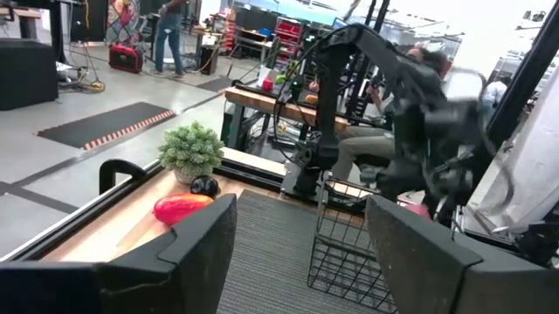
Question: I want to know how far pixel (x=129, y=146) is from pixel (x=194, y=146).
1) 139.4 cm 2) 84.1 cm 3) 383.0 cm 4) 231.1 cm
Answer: 4)

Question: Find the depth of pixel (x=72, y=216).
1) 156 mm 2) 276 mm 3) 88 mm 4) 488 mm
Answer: 4)

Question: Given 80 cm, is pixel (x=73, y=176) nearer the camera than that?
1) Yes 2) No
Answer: 2)

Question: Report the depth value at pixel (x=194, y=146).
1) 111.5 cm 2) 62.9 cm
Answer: 2)

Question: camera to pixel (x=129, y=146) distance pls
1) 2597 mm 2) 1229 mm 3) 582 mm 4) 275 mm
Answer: 1)

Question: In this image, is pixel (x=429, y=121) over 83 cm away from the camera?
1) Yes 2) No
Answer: 2)

